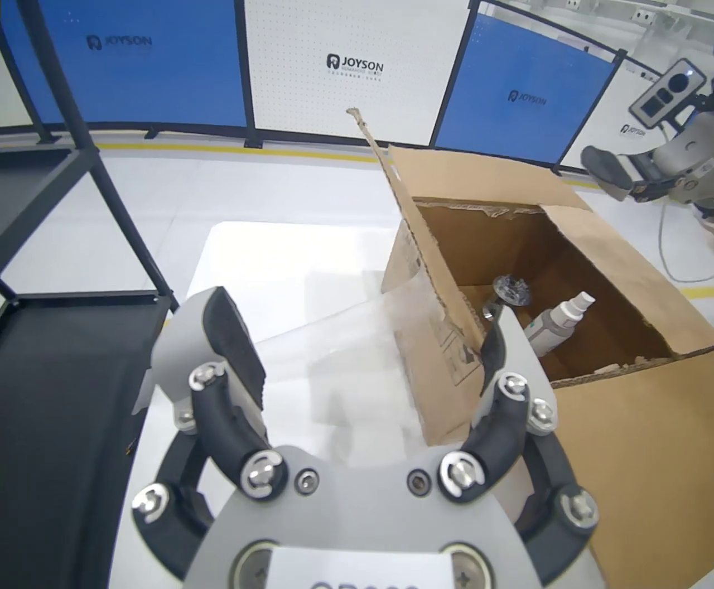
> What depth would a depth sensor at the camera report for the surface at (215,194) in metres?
~1.60 m
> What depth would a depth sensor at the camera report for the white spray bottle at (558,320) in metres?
~0.29 m
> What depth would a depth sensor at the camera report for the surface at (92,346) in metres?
~0.53 m
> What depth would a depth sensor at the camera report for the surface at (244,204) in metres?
~1.59 m
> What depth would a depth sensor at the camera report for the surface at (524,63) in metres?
~1.95 m
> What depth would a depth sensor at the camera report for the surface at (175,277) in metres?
~1.16 m
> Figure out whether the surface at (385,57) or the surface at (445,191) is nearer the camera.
the surface at (445,191)
